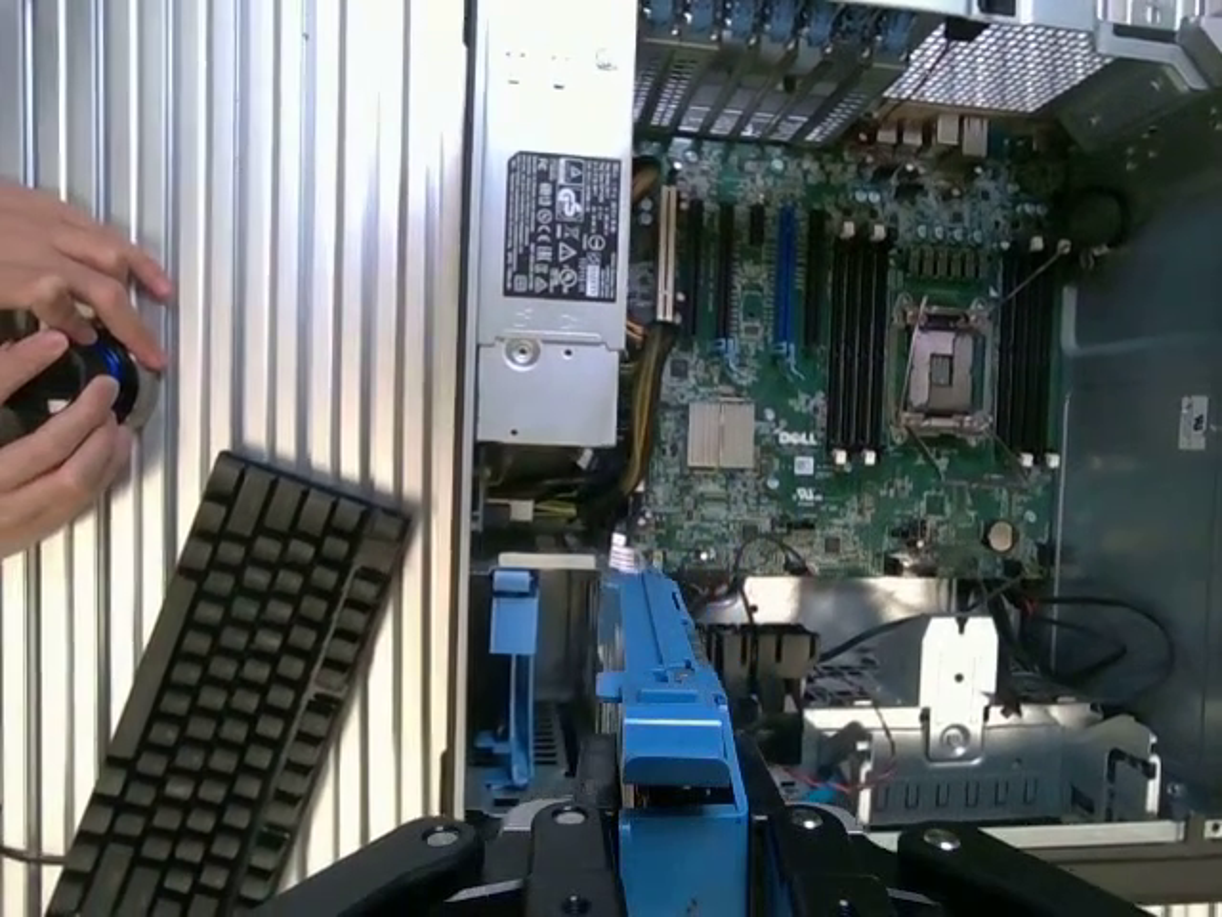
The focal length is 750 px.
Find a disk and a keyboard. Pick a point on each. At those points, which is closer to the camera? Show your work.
Disk: at (667, 709), depth ~ 11.9 cm
Keyboard: at (231, 690), depth ~ 45.5 cm
Comparison: 11.9 < 45.5
Answer: disk
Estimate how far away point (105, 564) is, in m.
0.471
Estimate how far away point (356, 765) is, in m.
0.491
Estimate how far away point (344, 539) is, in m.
0.458
